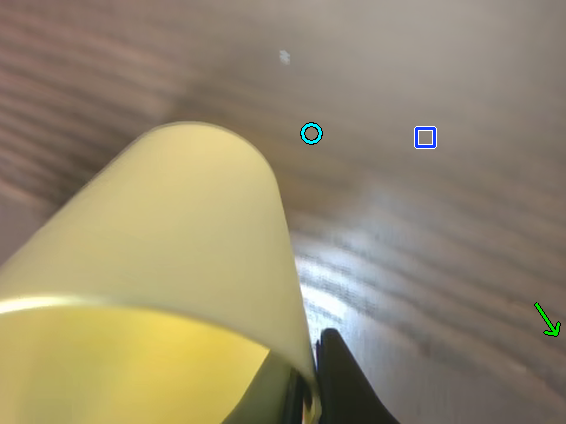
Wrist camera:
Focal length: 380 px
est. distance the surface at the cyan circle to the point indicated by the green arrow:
12.2 cm
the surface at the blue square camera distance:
13.4 cm
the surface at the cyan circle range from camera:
14.4 cm
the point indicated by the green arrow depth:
14.1 cm
